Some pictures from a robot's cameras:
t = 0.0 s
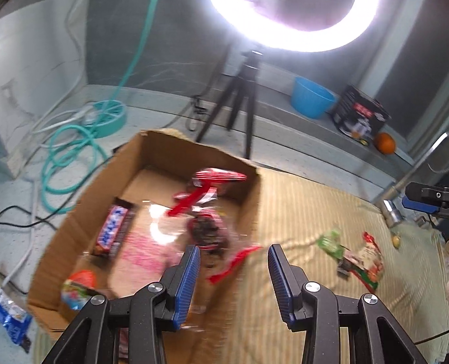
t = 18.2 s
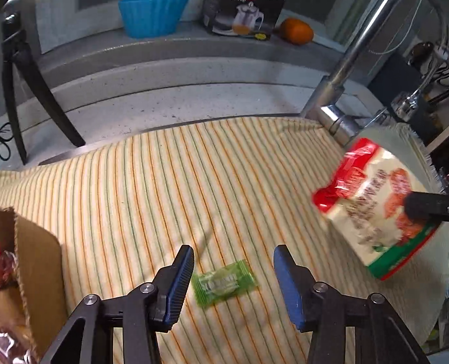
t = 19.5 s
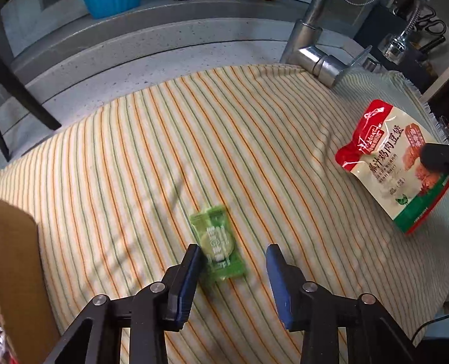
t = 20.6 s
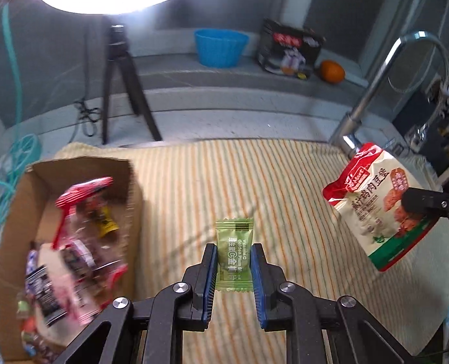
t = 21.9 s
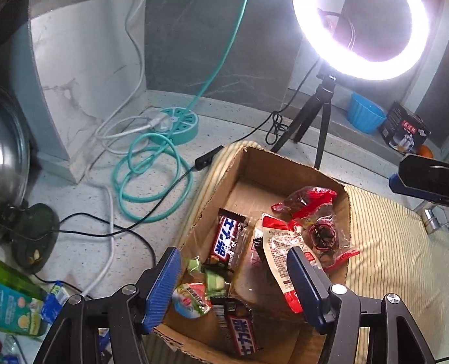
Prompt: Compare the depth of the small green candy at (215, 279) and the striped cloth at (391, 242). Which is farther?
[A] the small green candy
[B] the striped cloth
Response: B

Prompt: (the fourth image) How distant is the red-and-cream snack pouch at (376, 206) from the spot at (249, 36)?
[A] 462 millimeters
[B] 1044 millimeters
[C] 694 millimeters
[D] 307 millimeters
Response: A

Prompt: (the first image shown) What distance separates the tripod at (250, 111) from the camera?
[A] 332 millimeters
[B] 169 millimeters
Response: A

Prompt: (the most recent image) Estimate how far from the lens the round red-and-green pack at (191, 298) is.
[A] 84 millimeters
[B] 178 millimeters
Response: B

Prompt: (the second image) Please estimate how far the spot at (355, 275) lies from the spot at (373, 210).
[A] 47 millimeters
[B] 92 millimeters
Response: B

